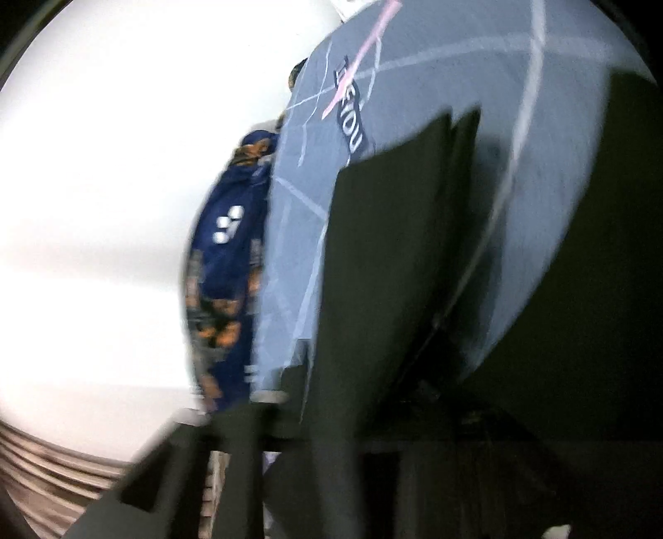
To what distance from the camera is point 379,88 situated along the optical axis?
10.8 cm

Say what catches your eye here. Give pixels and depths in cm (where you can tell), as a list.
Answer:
- pants (385, 257)
- sheet (435, 83): 7.3 cm

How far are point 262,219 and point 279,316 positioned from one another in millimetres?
188

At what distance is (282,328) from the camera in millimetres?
256

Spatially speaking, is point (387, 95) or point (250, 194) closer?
point (387, 95)

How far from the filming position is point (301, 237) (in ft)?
0.707

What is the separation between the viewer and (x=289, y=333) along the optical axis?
0.233 metres

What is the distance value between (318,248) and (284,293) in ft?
0.290

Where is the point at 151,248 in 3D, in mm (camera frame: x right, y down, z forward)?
(-391, -69, 460)

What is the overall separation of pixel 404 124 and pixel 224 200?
39.7 centimetres

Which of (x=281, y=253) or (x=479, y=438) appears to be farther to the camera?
(x=281, y=253)

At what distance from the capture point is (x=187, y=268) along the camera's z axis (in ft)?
1.447

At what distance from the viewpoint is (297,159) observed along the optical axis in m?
0.248

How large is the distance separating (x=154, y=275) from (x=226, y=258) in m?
0.261

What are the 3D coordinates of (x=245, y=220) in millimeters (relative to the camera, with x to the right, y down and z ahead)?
(-133, -94, 381)

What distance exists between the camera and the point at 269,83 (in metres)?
0.382

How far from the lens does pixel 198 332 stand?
0.415 meters

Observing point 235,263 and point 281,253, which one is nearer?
point 281,253
